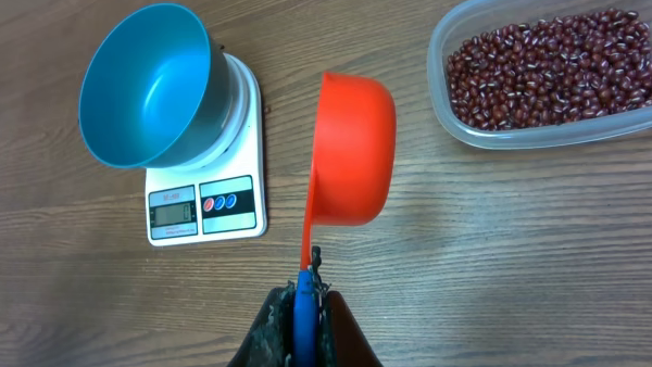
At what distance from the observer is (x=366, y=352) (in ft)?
0.205

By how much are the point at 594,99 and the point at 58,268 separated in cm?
61.6

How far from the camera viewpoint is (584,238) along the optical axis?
0.890 feet

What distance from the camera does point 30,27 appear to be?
2.008 ft

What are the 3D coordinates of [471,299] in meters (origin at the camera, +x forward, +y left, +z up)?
(0.289, -0.118, -0.094)

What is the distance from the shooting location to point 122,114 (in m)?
0.386

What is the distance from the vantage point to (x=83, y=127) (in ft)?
1.133

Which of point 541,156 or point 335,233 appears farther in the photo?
point 335,233

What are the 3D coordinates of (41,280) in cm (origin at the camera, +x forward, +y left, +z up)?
(47.2, 39.1, -13.4)

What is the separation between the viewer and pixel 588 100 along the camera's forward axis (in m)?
0.248

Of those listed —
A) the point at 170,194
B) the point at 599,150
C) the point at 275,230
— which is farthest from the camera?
the point at 170,194

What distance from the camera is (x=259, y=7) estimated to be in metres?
0.431

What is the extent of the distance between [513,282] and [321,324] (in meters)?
0.256

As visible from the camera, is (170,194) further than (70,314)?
No

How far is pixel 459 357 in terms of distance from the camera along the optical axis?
284 mm

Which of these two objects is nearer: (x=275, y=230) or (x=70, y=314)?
(x=275, y=230)

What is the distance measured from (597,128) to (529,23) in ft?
0.349

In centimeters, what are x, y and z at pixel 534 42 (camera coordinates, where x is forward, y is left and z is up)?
(26.9, -15.8, 10.7)

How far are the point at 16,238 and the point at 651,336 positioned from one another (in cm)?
73.2

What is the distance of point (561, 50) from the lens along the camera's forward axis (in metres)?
0.262

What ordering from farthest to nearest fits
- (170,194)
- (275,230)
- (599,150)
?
(170,194) > (275,230) > (599,150)

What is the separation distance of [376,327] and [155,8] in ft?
1.205

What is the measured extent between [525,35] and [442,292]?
214 millimetres
